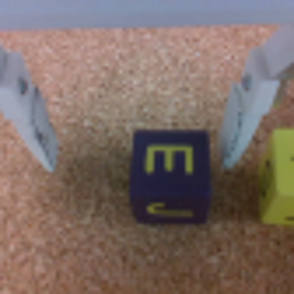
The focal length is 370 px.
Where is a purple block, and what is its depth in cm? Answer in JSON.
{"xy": [169, 183], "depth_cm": 15.9}
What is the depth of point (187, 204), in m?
0.164
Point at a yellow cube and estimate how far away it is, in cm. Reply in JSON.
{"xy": [278, 166], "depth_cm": 16.0}
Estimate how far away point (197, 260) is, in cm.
17.5
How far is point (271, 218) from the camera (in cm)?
17.8
